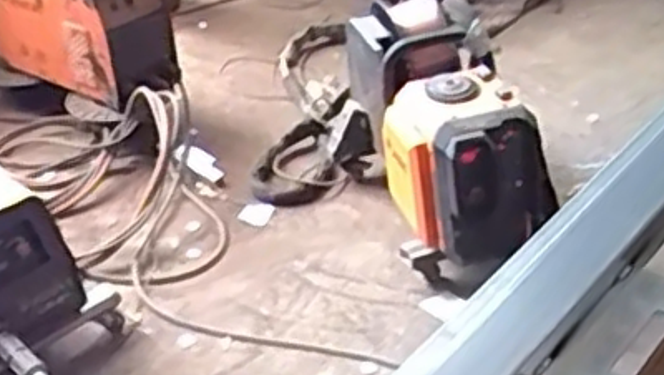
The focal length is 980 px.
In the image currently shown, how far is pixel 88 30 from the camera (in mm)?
2272

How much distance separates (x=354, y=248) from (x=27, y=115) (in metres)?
1.021

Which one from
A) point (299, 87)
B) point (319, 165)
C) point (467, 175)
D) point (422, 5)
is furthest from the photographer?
point (299, 87)

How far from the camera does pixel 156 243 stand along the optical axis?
81.40 inches

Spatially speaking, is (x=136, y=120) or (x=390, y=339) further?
(x=136, y=120)

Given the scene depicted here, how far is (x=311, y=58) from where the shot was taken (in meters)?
2.706

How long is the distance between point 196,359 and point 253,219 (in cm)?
44.7

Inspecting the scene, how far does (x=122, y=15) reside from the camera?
2.285m

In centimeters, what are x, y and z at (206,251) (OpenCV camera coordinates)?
(-26.0, 13.3, 203.6)

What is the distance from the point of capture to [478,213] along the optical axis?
1.715 metres

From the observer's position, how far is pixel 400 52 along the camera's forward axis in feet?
6.522

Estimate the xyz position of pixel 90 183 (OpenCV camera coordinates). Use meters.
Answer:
(-0.559, -0.009, 2.275)

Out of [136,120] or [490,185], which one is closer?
[490,185]

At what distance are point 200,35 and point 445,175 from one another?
1320mm

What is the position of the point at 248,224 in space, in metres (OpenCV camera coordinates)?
(-0.182, 0.081, 2.125)

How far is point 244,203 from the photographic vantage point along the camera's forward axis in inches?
85.78

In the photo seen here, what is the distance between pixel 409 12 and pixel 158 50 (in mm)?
670

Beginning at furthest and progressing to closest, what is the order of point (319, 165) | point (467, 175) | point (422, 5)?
point (319, 165), point (422, 5), point (467, 175)

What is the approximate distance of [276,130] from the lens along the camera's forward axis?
8.159 feet

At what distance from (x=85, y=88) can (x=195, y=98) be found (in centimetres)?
35.1

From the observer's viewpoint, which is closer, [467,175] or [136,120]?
[467,175]

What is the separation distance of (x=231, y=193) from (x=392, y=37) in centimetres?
51.7

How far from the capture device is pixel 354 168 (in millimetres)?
2206
